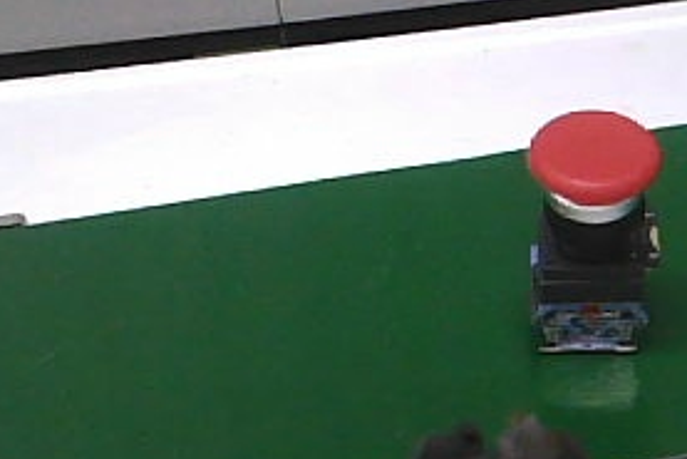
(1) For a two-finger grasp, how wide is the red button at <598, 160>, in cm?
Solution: 3.6
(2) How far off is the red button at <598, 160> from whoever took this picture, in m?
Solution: 0.335
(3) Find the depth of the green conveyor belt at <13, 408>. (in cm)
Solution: 37.4
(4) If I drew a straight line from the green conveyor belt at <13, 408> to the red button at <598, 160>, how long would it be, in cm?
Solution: 19.5
